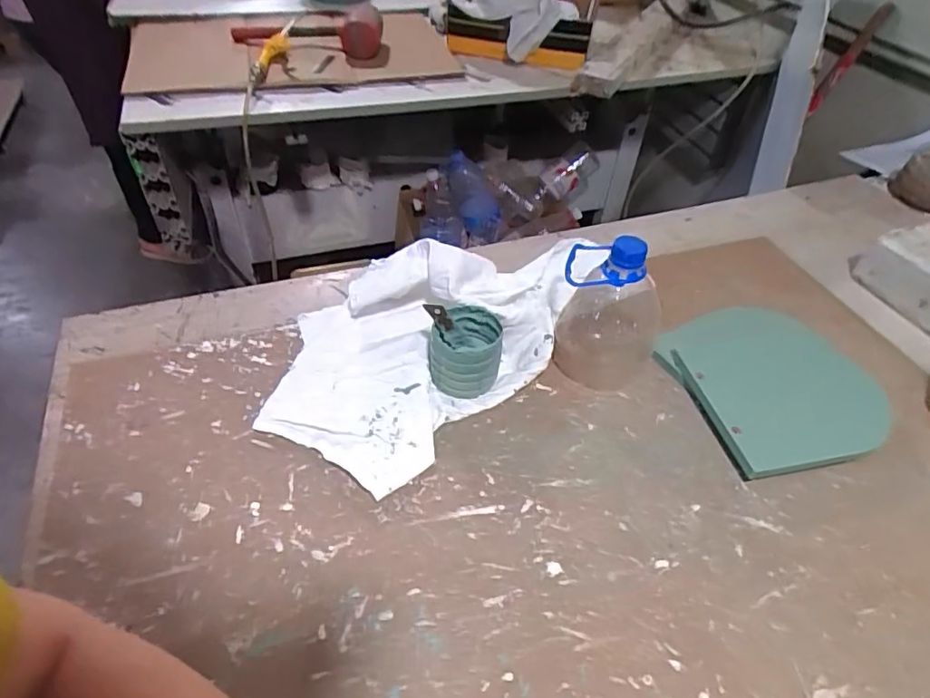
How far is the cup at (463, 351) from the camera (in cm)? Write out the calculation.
Edges: (463, 304), (463, 399)
Physical size: about 8.9 cm
Size in the image = 399 - 304 = 95 px
Focal length: about 560 px
Distance from the camera = focal length * physical size / size in the image = 560 * 8.9 / 95 = 52.5 cm
